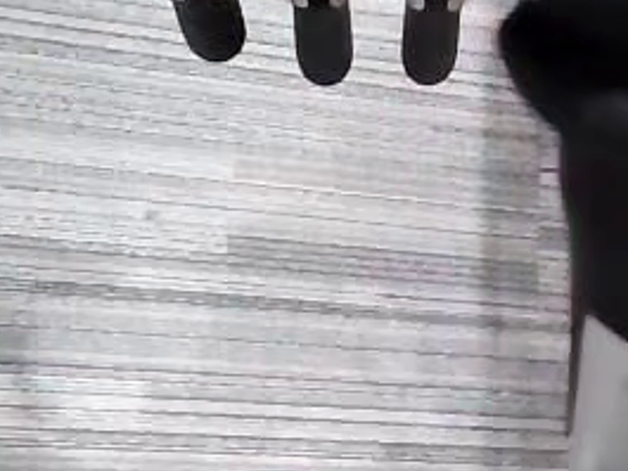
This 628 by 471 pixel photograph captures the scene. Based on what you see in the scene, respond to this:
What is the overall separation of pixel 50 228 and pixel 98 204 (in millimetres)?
41

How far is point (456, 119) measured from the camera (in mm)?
673

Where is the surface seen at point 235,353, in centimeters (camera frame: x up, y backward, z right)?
(-9.7, -59.4, -6.2)

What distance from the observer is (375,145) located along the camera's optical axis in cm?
65.8

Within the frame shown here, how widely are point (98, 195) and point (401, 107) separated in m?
0.281

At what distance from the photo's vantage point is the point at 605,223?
0.067 m

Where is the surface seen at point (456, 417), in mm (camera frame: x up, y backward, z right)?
(-154, -590, 120)

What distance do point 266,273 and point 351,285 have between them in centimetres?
7.4

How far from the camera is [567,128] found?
6.6 cm

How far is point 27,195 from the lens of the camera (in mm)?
620

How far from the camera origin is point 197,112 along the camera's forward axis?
25.70 inches

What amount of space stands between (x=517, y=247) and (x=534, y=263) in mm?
22

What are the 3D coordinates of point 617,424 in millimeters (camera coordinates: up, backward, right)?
(-21, -75, 34)

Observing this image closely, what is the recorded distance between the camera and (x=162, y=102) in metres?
0.653

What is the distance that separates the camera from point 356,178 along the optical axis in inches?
25.45

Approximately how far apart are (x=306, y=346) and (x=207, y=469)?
0.400 ft

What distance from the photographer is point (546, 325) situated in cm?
62.0

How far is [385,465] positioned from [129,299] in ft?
0.813
